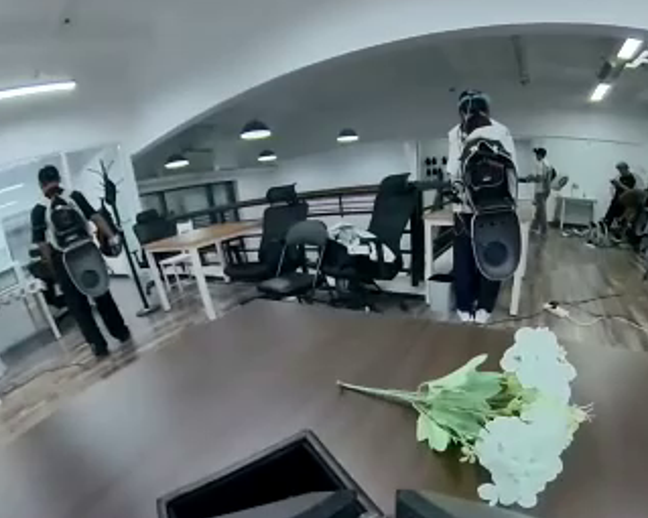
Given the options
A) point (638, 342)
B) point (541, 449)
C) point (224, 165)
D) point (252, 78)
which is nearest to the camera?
point (541, 449)

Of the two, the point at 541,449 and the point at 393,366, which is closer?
the point at 541,449

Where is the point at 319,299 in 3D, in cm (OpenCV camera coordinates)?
(-4.0, 35.6, 275.0)

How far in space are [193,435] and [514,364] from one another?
383 mm

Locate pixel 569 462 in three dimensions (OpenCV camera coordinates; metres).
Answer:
(0.238, 0.187, 0.195)

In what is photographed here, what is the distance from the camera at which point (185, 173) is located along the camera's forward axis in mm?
6374

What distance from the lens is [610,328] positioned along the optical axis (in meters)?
1.669

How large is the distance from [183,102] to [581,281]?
517.5 cm

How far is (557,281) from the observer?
273.2cm

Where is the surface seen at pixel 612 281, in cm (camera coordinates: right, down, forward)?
(313.2, 5.4, 253.7)

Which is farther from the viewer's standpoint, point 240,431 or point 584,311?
point 584,311

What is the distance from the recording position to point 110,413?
15.92 inches

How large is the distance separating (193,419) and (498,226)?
1979mm

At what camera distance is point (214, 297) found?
3649 mm

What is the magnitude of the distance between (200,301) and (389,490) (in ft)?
12.147

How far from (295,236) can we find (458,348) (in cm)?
204.8

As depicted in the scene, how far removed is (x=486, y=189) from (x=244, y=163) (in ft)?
17.280

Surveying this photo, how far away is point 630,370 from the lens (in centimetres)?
29.4

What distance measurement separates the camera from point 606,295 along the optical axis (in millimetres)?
2223

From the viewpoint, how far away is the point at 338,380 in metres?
0.408

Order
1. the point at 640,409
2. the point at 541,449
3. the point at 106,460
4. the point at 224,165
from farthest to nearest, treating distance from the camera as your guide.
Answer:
the point at 224,165, the point at 106,460, the point at 640,409, the point at 541,449

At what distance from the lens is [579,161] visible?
4.167 m

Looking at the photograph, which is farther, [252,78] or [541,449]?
[252,78]
